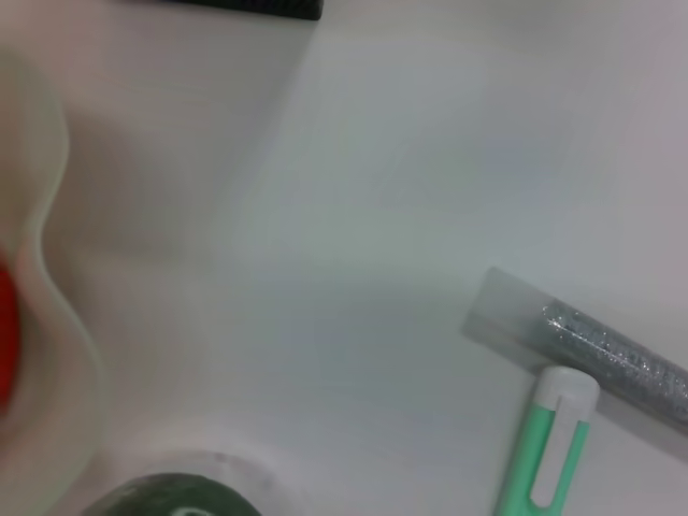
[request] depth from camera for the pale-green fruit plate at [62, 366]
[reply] Approx. 17.2 cm.
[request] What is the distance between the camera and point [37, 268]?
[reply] Approx. 14.4 cm.
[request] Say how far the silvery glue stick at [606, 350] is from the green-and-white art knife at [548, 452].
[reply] Approx. 3.3 cm.
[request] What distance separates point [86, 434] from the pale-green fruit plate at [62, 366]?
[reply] Approx. 2.6 cm.
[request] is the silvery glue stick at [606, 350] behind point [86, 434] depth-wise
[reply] Yes.
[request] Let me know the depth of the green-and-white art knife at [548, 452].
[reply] Approx. 18.6 cm.
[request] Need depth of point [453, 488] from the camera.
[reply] Approx. 19.1 cm.
